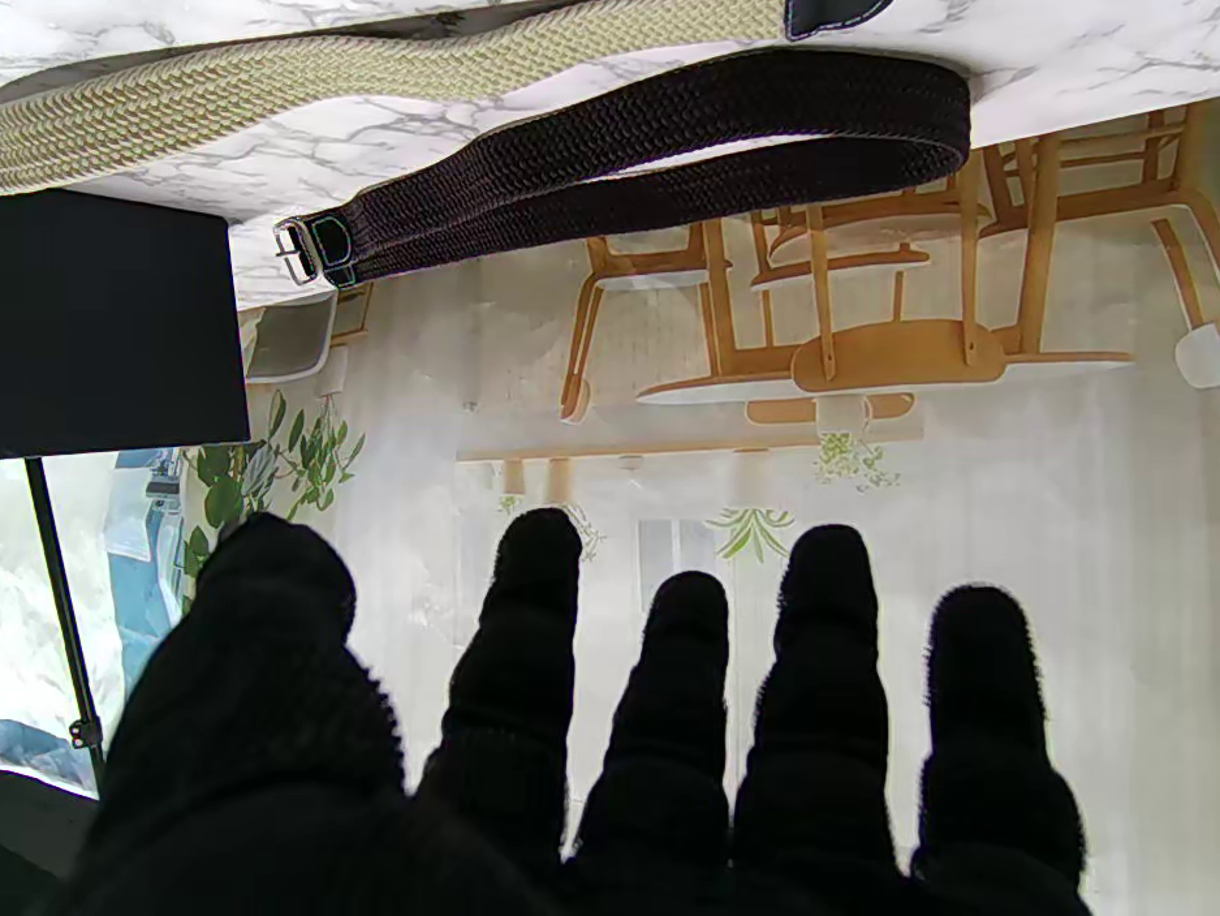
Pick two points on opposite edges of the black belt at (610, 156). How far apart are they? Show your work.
True size ≈ 34.7 cm
Opposite edges: (343, 204), (967, 94)
Apparent size = √((967 - 343)² + (204 - 94)²) = 634 px
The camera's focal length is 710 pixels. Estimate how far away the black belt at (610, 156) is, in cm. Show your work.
Distance = focal length · true size / apparent size = 710 · 34.7 / 634 = 38.9 cm
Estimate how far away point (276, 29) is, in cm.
24.8
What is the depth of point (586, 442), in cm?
74.3
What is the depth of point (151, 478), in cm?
118.7
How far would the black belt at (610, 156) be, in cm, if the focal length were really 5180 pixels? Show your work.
Distance = focal length · true size / apparent size = 5180 · 34.7 / 634 = 283.5 cm
